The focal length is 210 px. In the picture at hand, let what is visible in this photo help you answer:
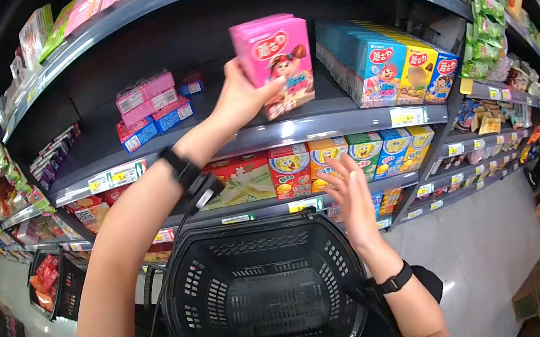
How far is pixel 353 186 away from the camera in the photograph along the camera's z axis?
24.7 centimetres

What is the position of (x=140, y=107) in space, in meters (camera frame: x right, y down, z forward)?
(-0.287, -0.137, 0.390)

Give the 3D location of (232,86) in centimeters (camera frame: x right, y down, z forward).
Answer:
(-5.2, -11.1, 26.7)

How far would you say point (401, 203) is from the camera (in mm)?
711

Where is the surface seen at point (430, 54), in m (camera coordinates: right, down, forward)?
(0.301, -0.229, 0.274)

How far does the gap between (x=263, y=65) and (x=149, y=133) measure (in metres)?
0.29

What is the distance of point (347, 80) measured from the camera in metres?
0.40

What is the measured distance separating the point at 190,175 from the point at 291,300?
66.3cm

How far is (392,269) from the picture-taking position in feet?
0.74

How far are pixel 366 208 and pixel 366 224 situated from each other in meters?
0.02

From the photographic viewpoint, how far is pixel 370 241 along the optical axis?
0.775ft

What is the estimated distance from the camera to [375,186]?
0.68 m

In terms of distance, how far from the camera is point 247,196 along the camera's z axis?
55.5 cm

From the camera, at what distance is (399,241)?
2.562 ft

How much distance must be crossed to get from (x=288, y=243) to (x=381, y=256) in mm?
384

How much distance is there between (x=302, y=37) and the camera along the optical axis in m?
0.24
